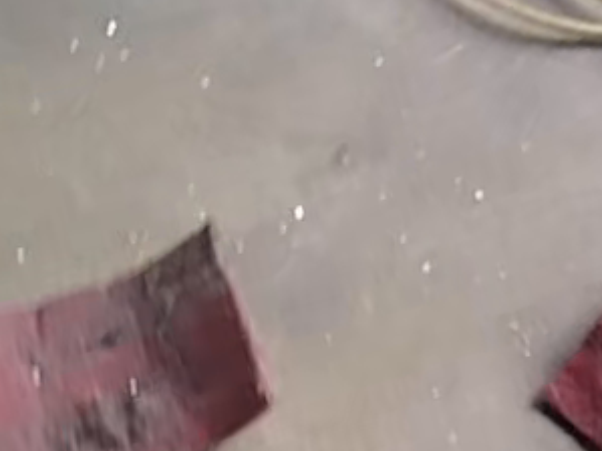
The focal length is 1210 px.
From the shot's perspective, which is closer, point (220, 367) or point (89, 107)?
point (220, 367)

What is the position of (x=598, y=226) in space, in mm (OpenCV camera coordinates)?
(218, 1, 876)

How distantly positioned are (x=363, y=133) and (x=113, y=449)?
0.998 ft

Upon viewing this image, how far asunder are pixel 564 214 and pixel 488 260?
2.81 inches

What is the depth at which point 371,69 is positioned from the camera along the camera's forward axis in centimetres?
96.0

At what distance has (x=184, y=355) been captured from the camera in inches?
31.93

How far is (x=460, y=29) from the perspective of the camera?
3.187ft

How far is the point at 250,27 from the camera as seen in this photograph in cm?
99.0

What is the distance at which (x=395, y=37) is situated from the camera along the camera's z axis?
97.2 cm

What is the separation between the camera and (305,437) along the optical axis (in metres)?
0.811

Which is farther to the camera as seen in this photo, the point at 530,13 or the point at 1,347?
the point at 530,13

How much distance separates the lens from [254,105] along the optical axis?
957 mm

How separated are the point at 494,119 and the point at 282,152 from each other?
0.165 meters

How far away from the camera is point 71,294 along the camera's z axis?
866 mm

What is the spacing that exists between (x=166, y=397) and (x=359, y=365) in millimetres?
133

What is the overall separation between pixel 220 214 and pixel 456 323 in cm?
19.8

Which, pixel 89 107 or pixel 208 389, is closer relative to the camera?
pixel 208 389

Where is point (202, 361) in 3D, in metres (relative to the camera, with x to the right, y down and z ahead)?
(-0.065, 0.090, 0.809)

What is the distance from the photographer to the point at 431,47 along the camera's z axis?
3.169 feet

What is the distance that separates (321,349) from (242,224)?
4.68 inches

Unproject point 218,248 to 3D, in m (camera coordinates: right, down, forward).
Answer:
(-0.058, 0.016, 0.866)
